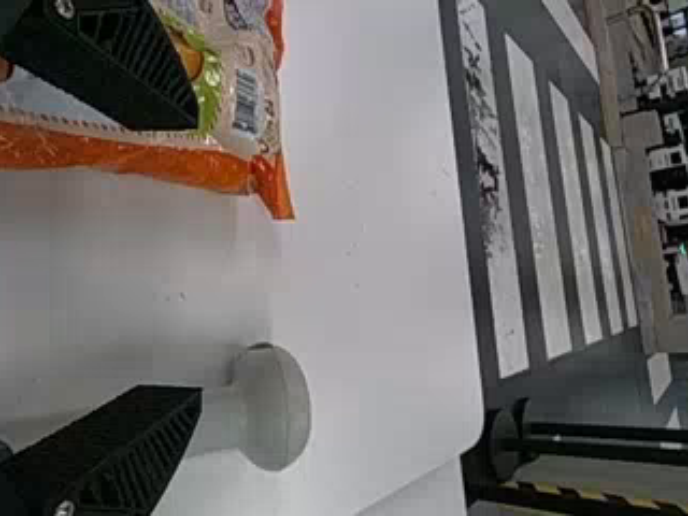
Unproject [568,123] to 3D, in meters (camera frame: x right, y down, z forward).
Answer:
(2.091, -1.252, 4.193)

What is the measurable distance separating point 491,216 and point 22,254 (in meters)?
2.489

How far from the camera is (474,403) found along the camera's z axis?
1.757 ft

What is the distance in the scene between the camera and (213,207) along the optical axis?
0.316 m

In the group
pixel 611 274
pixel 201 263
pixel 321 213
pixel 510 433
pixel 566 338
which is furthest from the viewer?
pixel 611 274

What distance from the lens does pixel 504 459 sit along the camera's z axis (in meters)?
2.151

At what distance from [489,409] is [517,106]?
205.8cm

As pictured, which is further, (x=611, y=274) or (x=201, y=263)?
(x=611, y=274)

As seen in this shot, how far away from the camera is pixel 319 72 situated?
41.9cm

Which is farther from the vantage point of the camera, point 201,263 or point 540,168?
point 540,168

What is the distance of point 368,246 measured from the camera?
433mm

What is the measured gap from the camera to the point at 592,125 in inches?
196.06

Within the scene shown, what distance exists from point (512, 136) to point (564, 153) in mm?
1224

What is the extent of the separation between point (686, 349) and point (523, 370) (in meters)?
4.189

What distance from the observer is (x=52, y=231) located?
0.246m

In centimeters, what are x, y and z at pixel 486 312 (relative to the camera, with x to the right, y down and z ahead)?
(72.4, 27.7, 231.7)

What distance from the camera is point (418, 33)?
22.53 inches

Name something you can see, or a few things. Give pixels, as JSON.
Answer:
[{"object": "printed barcode", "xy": [246, 102]}]
